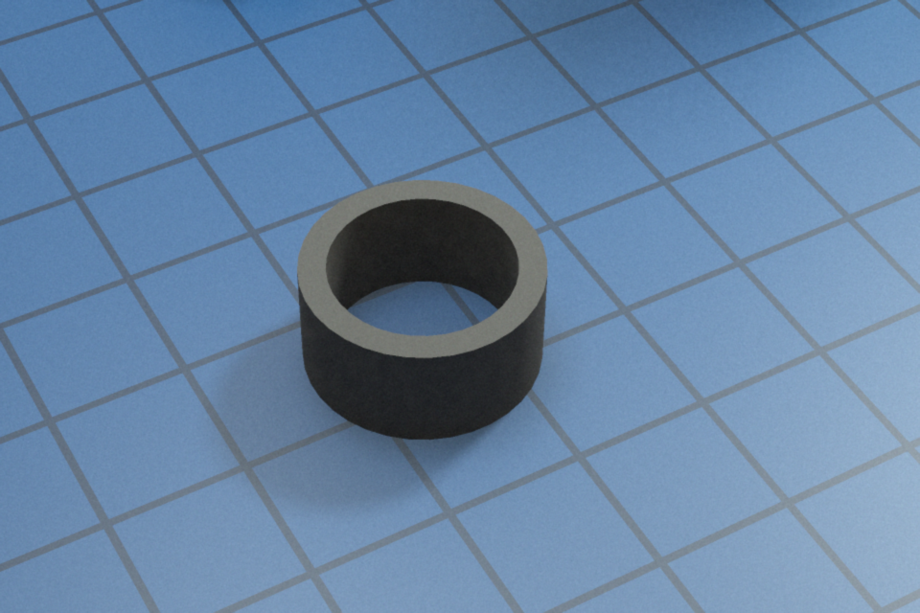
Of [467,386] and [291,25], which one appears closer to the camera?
[467,386]

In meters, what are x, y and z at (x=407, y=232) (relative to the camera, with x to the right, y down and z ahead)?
(-0.021, -0.031, 0.835)

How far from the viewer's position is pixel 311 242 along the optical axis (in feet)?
2.638

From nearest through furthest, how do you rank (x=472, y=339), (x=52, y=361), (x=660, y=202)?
1. (x=472, y=339)
2. (x=52, y=361)
3. (x=660, y=202)

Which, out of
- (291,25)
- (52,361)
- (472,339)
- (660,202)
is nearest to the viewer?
(472,339)

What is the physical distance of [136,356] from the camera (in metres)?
0.826

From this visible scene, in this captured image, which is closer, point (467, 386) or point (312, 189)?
point (467, 386)

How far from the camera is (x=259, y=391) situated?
81.4cm

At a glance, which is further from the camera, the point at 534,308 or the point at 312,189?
the point at 312,189

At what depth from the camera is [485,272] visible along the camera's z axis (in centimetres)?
83.9

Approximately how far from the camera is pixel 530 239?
2.647ft

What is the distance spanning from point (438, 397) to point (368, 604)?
0.284 ft

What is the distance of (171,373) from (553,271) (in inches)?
6.59

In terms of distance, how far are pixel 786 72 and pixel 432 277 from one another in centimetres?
21.6

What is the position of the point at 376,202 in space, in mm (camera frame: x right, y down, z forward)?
(-34, -42, 821)

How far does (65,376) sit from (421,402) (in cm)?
14.9

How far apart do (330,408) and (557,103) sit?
0.210 meters

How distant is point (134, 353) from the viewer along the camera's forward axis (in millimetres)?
827

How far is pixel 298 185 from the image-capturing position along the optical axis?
89.7cm

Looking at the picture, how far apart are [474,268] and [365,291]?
0.047 metres

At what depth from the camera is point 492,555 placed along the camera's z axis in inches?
29.88

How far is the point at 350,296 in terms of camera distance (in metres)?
0.842

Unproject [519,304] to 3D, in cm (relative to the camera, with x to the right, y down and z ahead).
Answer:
(2.3, -0.1, 78.2)
